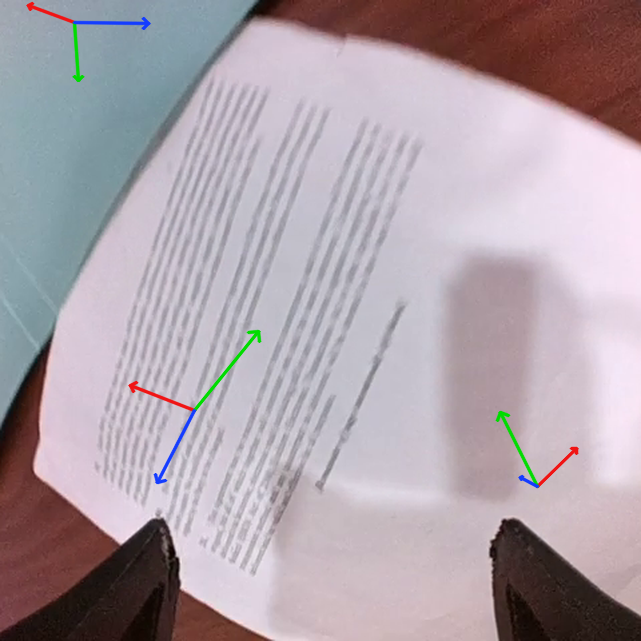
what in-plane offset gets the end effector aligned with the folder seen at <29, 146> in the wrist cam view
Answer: 12.9 cm to the left and 8.6 cm up
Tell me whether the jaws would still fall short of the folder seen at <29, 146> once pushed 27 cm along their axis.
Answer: no
